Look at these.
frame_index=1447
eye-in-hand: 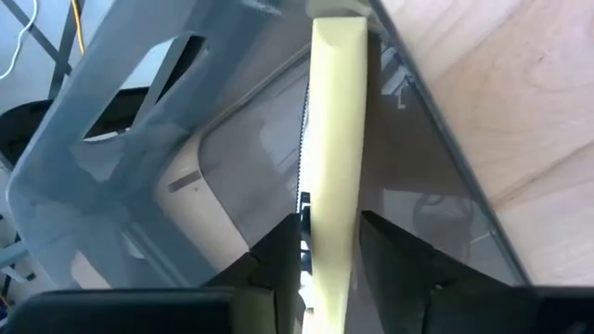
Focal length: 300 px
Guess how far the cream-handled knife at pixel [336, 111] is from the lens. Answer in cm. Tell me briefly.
The cream-handled knife at pixel [336, 111] sits about 9.5 cm away.
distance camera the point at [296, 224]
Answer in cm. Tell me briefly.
Depth: 9.5 cm.
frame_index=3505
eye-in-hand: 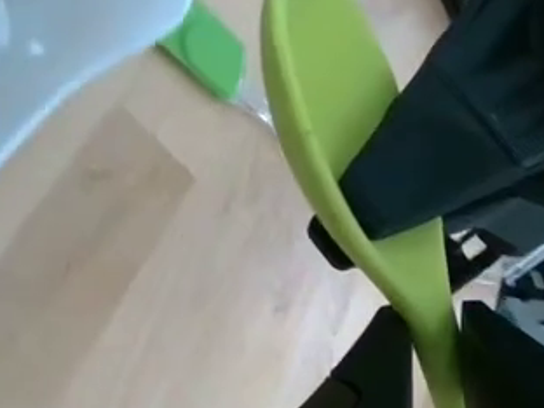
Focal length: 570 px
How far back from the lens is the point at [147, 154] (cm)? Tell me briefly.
Close to 24.3 cm.
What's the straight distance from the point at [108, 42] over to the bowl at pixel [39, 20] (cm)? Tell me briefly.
About 3.3 cm, straight-line.
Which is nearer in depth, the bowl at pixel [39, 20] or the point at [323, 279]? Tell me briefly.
The bowl at pixel [39, 20] is closer.
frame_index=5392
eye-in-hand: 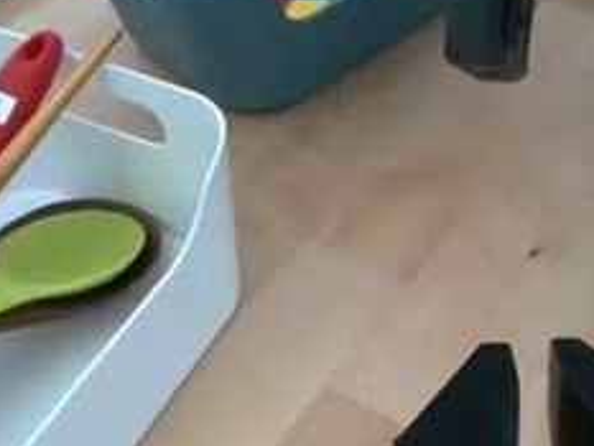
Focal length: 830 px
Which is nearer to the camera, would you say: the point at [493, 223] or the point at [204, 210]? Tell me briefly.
The point at [204, 210] is the nearer one.
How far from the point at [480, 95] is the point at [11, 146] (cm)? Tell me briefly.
Somewhere around 20.9 cm.
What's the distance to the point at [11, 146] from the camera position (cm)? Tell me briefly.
29.0 cm or so.
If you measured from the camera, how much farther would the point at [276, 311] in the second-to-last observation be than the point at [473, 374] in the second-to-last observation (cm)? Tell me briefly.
Roughly 21.5 cm farther from the camera.
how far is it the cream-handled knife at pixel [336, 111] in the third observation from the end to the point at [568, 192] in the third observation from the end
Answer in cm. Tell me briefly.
approx 8.3 cm
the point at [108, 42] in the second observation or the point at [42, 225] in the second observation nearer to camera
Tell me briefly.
Should be the point at [108, 42] in the second observation.
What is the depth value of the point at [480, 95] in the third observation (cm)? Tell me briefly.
Its depth is about 39.0 cm.
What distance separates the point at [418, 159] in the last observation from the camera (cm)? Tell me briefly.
Depth: 36.6 cm.
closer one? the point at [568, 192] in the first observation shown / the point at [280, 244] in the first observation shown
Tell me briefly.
The point at [280, 244] in the first observation shown.
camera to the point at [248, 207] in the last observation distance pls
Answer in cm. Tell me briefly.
It's 36.0 cm away.
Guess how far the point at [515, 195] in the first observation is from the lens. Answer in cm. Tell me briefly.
10.7 cm.
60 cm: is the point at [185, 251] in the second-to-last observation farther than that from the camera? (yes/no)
no
